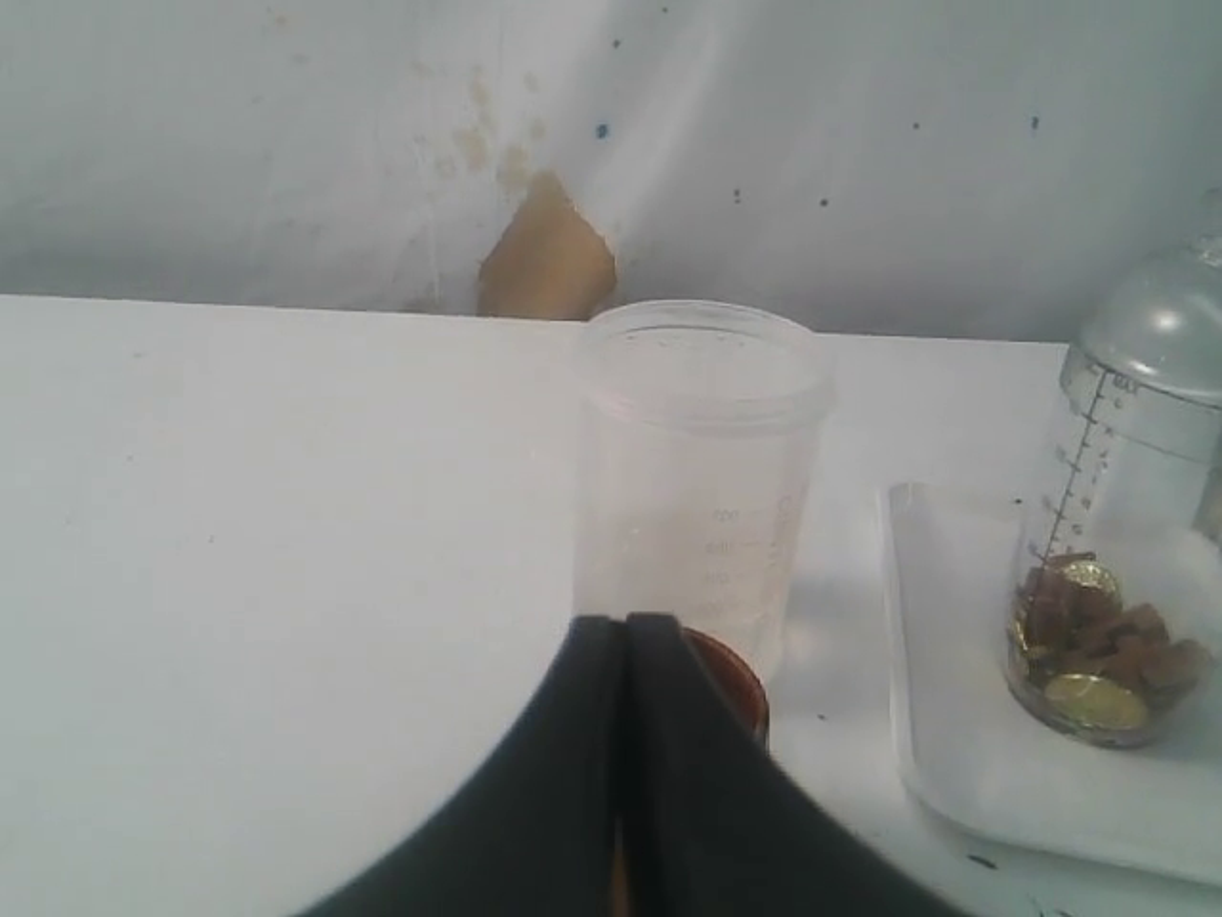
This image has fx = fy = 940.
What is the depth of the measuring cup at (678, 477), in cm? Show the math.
Real span ≈ 8.8 cm
Opposite edges: (578, 458), (805, 503)
Span in the image = √((805 − 578)² + (503 − 458)²) = 231 px
Distance from the camera = focal length × real span / span in the image = 940 × 8.8 / 231 = 35.8 cm
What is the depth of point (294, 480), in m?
0.52
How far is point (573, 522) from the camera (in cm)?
49.4
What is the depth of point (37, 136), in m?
0.74
